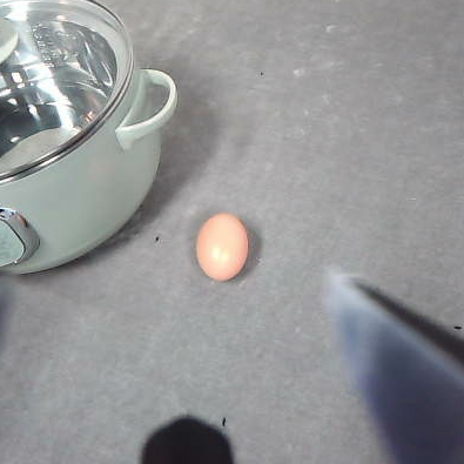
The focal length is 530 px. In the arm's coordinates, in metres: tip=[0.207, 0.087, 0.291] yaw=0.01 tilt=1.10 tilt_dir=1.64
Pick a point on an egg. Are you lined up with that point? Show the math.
Egg: pixel (223, 247)
Going straight down, the gripper lands: below the picture
Offset right in the picture ≈ 0.009 m
Offset up in the picture ≈ 0.169 m
Picture right, in the arm's axes = (cos(yaw), sin(yaw)) = (cos(0.01), sin(0.01)) = (1.000, 0.010)
Picture up, in the arm's axes = (-sin(yaw), cos(yaw)) = (-0.010, 1.000)
Move = offset right × picture right + offset up × picture up = 0.009 × (1.000, 0.010) + 0.169 × (-0.010, 1.000) = (0.007, 0.169) m
New position = tip + move = (0.207, 0.087) + (0.007, 0.169) = (0.214, 0.256) m
Length of the move = √(0.007² + 0.169²) = 0.169 m
Lined up (within 0.02 m)? 0.169 ≥ 0.02, so no
